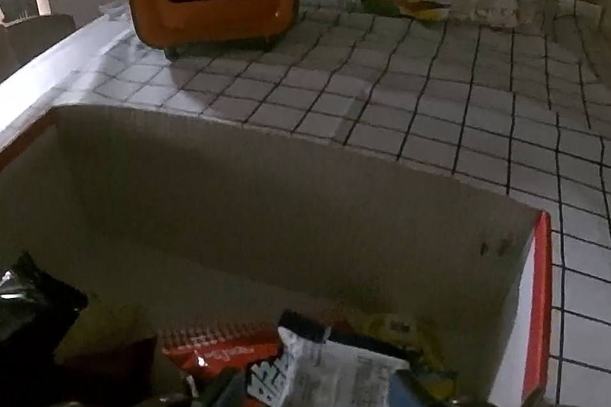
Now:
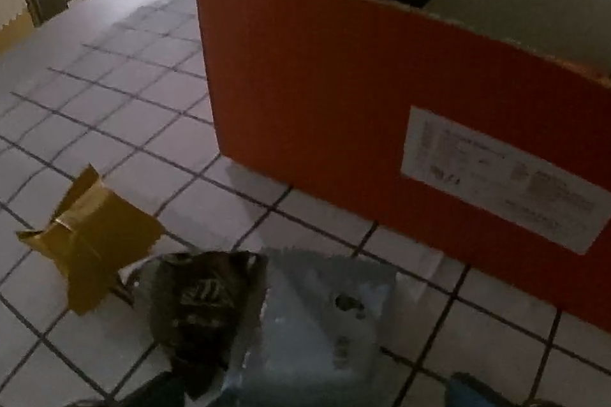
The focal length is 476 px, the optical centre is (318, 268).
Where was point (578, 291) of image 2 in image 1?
out of view
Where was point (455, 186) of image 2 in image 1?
out of view
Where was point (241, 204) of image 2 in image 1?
out of view
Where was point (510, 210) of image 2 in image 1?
out of view
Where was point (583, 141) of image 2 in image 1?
out of view
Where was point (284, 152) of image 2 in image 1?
out of view
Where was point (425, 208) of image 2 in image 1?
out of view
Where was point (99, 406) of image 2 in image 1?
on the gripper
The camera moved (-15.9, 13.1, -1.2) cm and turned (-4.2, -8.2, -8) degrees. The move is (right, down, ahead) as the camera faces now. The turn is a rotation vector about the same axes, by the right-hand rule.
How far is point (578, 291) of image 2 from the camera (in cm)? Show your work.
In image 1: out of view, so can't triangulate
Estimated depth ~ 17.8 cm
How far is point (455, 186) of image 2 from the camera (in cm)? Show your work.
In image 1: out of view, so can't triangulate
Estimated depth ~ 17.4 cm
